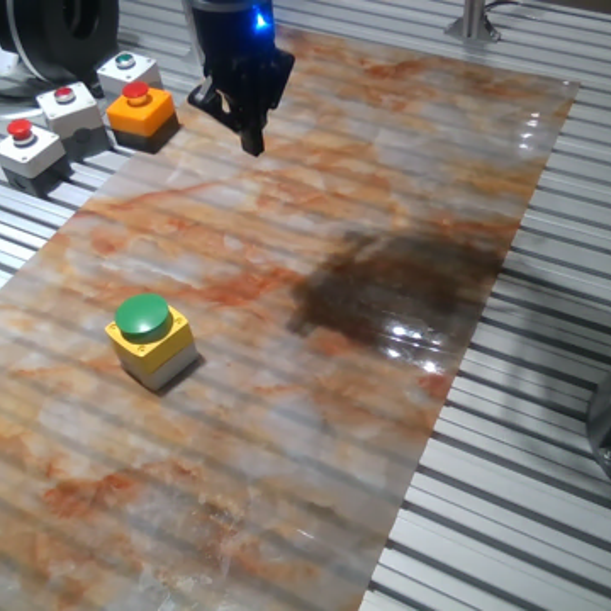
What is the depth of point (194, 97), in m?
0.749
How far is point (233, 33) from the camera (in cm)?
70.7
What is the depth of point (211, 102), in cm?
74.6
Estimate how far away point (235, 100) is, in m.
0.786
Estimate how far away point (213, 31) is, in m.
0.710
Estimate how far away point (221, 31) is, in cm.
70.6
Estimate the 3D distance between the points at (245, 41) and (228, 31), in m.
0.018
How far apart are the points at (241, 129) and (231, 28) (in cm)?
12.2
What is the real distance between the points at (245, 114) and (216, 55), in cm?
7.6
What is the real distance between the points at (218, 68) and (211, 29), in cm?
3.8
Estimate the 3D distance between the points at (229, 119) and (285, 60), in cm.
8.9
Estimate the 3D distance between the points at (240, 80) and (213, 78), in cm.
2.6
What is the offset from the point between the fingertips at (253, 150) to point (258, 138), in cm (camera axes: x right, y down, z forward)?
0.7, -1.0, -1.2
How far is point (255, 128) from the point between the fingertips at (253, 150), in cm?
2.7
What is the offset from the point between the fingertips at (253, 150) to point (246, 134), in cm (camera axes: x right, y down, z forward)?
-0.3, -1.0, -3.0
